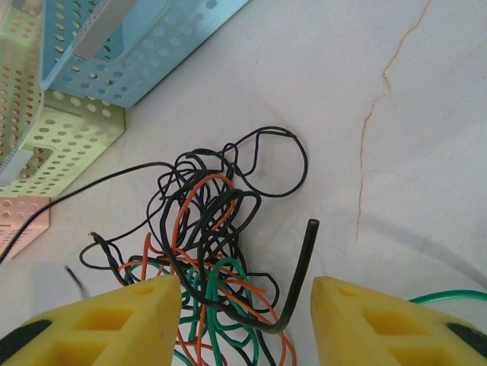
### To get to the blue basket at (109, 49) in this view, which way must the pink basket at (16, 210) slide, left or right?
right

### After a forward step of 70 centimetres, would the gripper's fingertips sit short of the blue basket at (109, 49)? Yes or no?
no

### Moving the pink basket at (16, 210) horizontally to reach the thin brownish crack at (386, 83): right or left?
right

